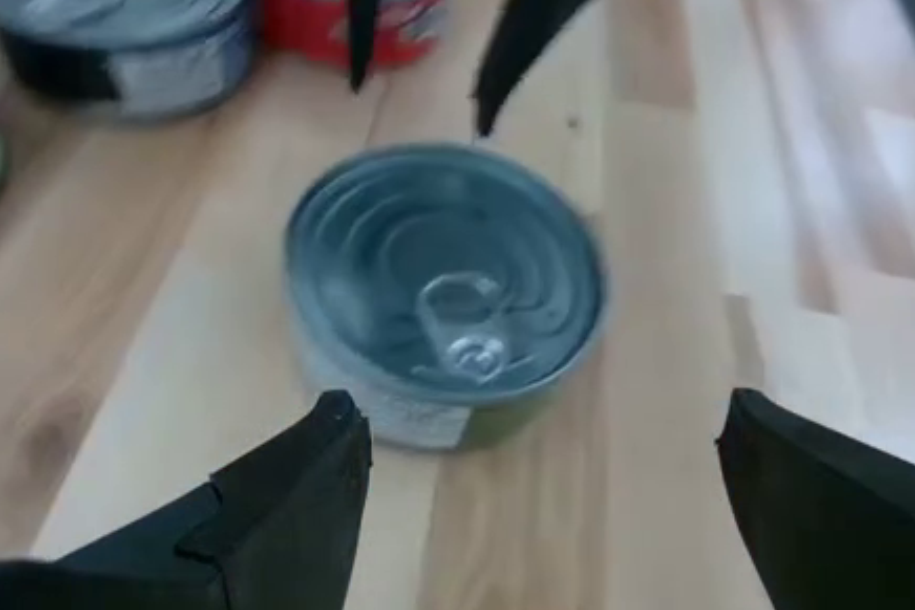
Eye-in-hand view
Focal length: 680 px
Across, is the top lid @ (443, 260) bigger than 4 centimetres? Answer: yes
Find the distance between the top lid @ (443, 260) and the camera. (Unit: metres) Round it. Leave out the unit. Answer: 0.18
